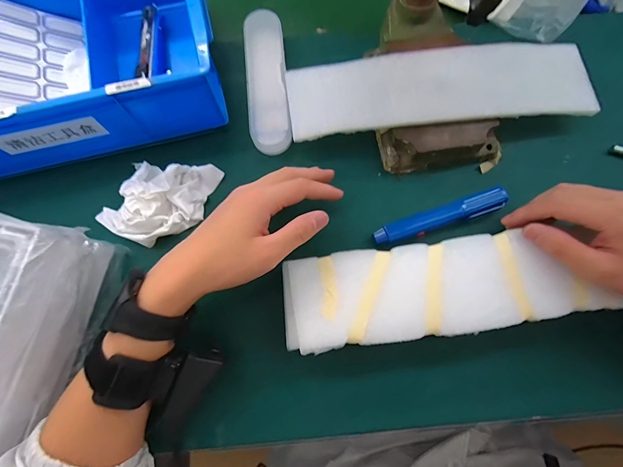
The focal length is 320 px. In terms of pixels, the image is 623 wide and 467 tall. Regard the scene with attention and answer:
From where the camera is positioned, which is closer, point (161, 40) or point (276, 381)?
point (276, 381)

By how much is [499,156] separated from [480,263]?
139 millimetres

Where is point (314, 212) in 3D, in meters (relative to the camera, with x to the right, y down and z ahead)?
(0.003, -0.017, 0.263)

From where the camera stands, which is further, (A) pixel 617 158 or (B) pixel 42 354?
(A) pixel 617 158

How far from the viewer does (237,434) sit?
0.291m

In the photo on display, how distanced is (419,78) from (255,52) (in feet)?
0.606

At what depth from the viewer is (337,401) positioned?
1.014 ft

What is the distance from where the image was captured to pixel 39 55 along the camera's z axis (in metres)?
0.351

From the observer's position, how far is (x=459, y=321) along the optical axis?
0.905ft

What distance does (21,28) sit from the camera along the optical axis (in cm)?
34.8

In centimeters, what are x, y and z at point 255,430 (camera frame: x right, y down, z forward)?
(-5.1, 18.1, 29.4)

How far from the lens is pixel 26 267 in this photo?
9.75 inches

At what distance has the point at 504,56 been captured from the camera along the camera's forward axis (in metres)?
0.327

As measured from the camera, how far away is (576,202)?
262mm

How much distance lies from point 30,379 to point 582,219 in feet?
1.534

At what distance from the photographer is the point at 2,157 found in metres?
0.327

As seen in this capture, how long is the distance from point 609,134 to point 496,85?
0.140 metres

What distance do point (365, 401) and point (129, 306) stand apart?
0.229m

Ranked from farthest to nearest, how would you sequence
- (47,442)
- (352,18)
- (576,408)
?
(352,18) > (576,408) > (47,442)

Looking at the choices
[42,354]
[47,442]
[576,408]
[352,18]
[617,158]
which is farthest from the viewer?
[352,18]

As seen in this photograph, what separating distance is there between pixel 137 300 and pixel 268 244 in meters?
0.102

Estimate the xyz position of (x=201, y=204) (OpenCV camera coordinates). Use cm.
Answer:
(-11.7, -3.1, 34.1)

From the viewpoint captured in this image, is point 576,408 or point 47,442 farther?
point 576,408
